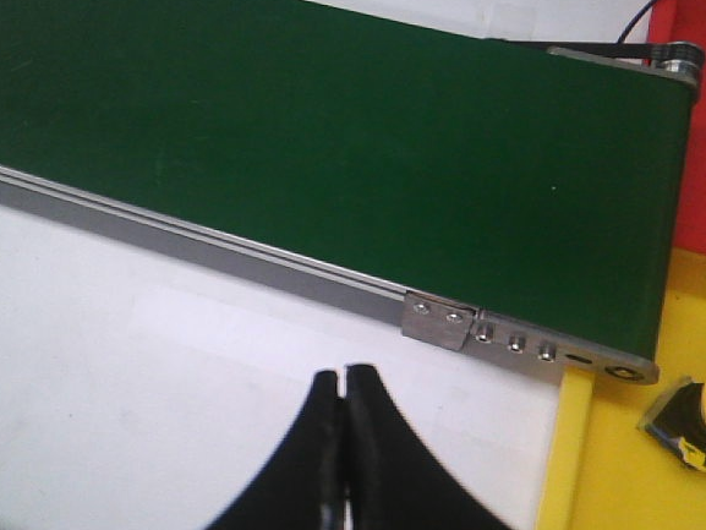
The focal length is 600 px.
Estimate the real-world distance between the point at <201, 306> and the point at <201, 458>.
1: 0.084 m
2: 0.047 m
1
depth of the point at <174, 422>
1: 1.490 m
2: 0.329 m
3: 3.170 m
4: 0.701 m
2
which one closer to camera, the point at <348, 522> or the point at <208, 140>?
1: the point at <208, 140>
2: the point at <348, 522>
2
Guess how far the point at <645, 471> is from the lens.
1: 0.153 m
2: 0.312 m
2
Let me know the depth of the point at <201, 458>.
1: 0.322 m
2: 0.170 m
1
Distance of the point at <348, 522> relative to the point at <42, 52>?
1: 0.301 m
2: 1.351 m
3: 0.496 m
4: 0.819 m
1
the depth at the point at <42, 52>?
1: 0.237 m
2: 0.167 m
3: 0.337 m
3
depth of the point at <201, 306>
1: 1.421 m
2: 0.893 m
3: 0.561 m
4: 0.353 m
4
